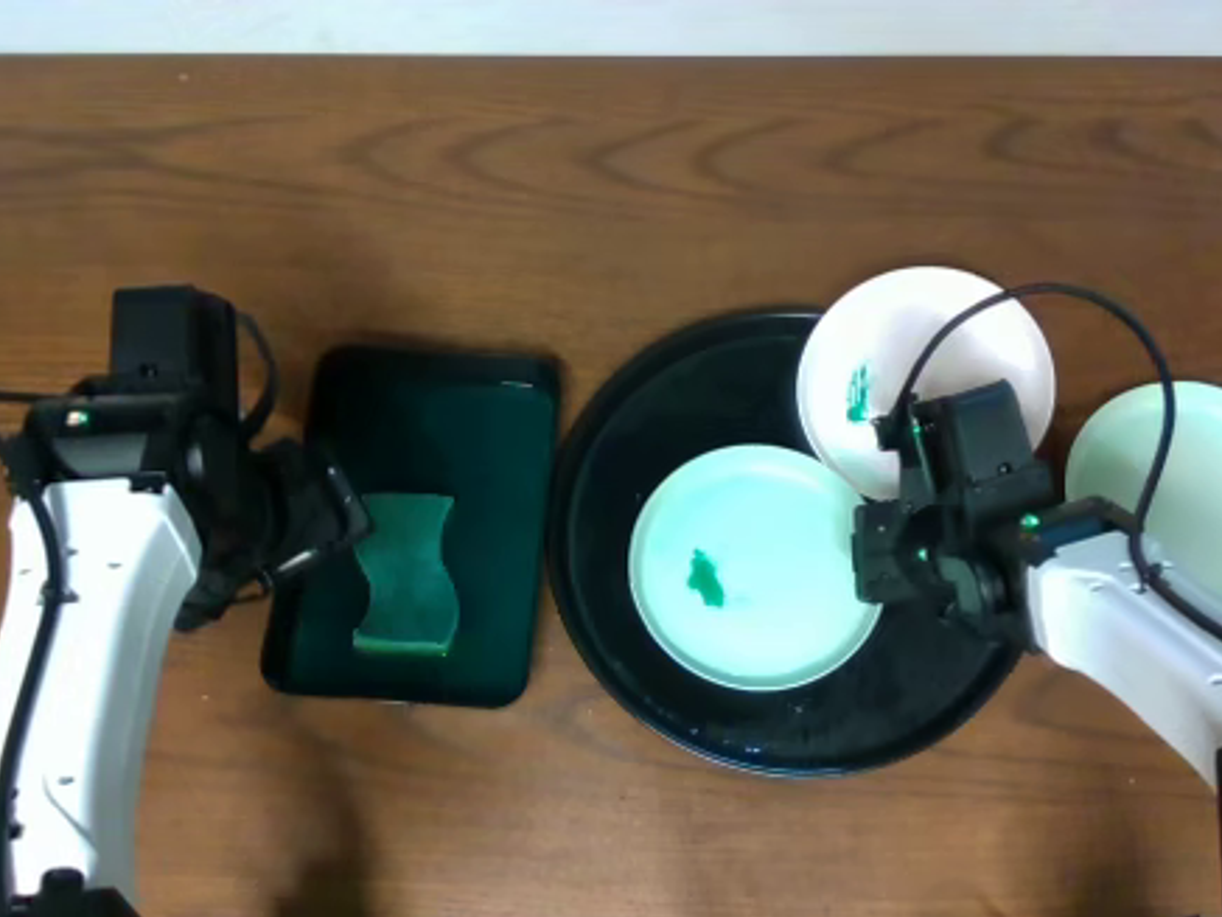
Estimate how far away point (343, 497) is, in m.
0.739
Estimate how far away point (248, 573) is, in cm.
71.3
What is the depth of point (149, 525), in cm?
51.2
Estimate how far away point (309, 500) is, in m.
0.719
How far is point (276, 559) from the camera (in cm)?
71.4
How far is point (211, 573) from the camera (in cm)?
71.4
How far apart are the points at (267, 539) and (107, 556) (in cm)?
19.5
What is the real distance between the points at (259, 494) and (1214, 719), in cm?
46.6
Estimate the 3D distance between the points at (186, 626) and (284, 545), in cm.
8.1
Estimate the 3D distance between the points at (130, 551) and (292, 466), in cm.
22.5
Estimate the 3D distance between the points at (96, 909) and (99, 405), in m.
0.235
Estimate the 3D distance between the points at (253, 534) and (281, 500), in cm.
5.1
